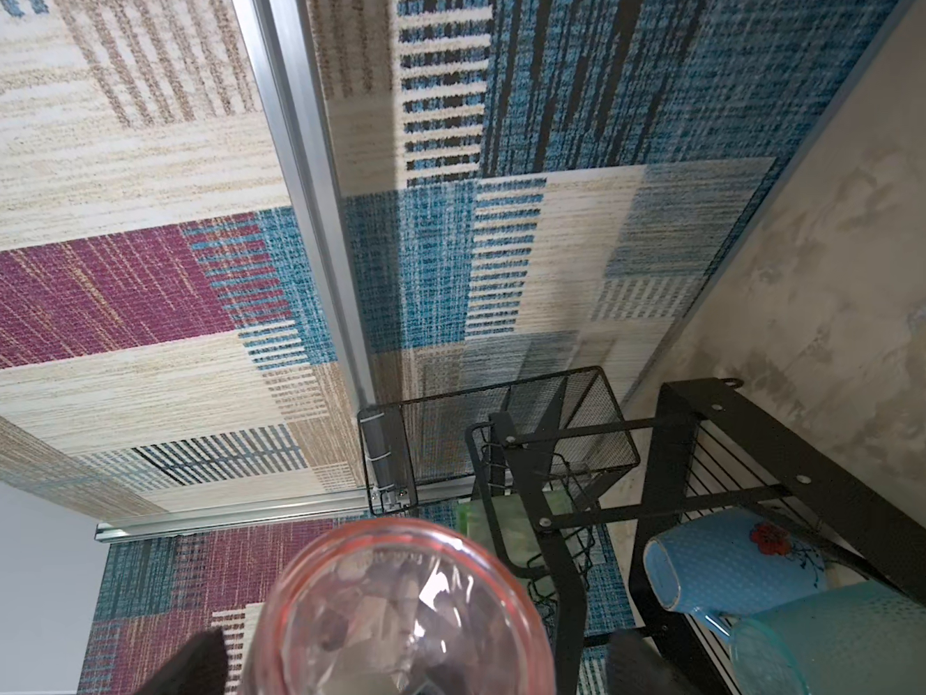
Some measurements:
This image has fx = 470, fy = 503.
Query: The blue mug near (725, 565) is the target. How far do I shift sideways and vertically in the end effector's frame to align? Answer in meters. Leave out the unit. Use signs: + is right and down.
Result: [0.238, 0.190]
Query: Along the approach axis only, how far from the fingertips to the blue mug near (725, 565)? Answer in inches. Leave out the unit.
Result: 8.1
